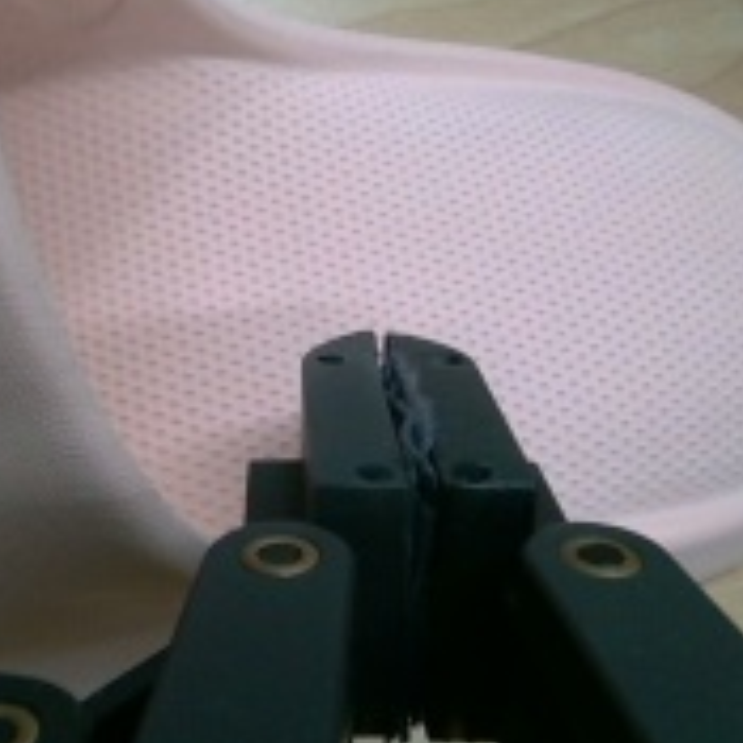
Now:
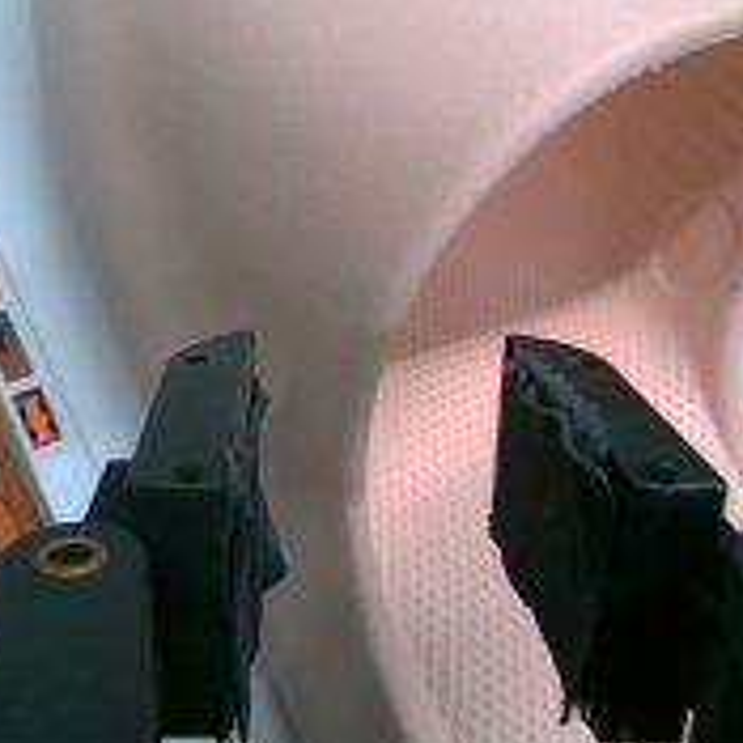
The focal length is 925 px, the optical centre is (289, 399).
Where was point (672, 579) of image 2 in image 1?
on the gripper
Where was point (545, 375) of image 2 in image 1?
on the gripper
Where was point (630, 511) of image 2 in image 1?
on the gripper
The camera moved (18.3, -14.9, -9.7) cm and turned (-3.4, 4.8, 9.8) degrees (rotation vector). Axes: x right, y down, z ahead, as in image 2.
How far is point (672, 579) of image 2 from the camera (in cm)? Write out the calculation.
Match in image 1: it moves with the camera, so can't triangulate
Depth ~ 8.0 cm
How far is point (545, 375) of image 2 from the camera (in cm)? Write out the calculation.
Match in image 1: it moves with the camera, so can't triangulate
Depth ~ 9.9 cm
